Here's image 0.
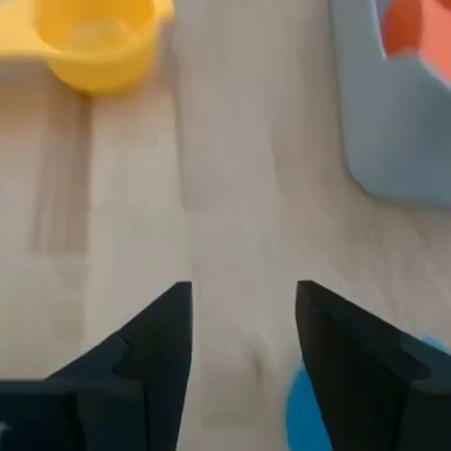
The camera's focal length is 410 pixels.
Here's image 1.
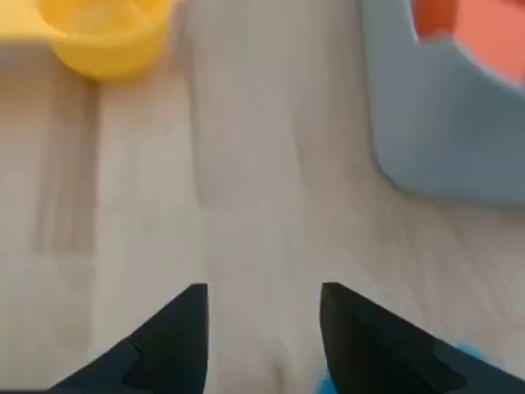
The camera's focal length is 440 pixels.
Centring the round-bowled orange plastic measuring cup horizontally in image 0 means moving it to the right.
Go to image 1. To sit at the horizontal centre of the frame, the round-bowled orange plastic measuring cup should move right.
